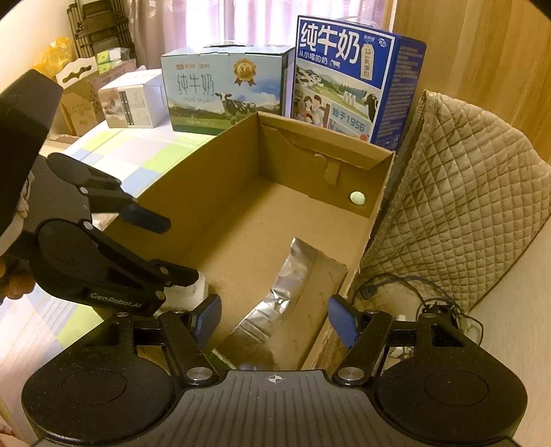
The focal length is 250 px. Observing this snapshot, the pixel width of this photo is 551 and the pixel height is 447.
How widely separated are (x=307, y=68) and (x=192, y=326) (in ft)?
1.57

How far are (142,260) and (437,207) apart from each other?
0.55 meters

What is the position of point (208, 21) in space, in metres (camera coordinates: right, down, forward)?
(-0.398, -1.299, 1.092)

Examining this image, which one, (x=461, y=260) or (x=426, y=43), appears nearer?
(x=426, y=43)

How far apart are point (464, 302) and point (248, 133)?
0.73 metres

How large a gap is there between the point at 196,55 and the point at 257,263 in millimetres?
421

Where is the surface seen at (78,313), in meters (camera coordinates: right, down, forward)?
(-0.276, 0.106, 0.274)

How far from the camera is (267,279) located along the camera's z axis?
0.33 m

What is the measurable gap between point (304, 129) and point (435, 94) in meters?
0.28

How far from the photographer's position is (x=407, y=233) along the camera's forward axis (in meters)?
0.55

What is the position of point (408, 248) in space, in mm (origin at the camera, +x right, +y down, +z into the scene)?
(334, 24, 584)

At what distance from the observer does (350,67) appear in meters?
0.33

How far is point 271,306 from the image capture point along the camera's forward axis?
0.24 meters

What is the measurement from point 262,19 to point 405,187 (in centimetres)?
124.3

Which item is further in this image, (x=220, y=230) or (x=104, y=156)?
(x=104, y=156)

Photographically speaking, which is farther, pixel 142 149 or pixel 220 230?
pixel 142 149

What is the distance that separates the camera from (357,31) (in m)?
0.28

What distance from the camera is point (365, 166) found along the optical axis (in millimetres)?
327

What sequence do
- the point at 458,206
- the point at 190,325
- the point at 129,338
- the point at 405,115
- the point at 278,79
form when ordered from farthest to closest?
the point at 458,206, the point at 278,79, the point at 405,115, the point at 190,325, the point at 129,338

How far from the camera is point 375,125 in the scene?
353 millimetres

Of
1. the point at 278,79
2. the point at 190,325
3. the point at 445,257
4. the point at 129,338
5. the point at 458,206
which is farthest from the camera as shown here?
the point at 445,257

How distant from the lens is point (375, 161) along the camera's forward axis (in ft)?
1.03

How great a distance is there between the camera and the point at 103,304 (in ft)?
0.38
